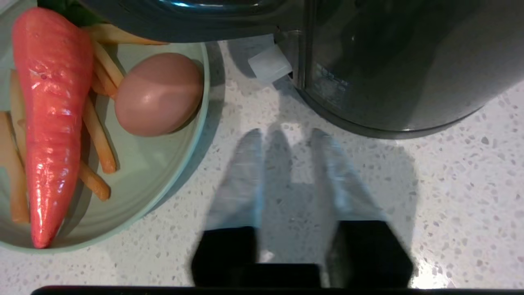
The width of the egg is 0.054 metres.
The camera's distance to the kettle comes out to 0.102 metres.
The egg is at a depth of 0.160 metres.
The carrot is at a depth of 0.167 metres.
